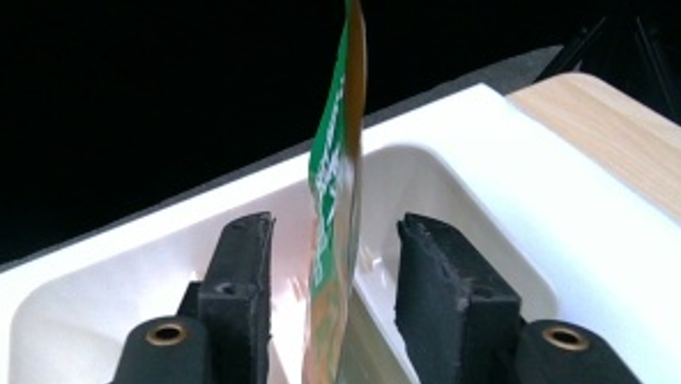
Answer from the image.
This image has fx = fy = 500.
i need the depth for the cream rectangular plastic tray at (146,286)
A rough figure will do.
0.27 m
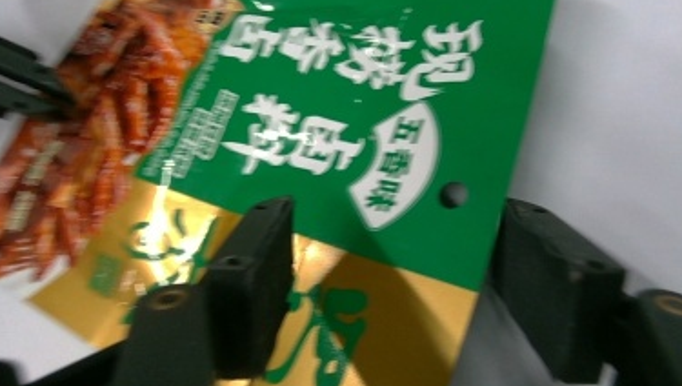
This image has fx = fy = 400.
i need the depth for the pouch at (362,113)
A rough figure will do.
0.13 m
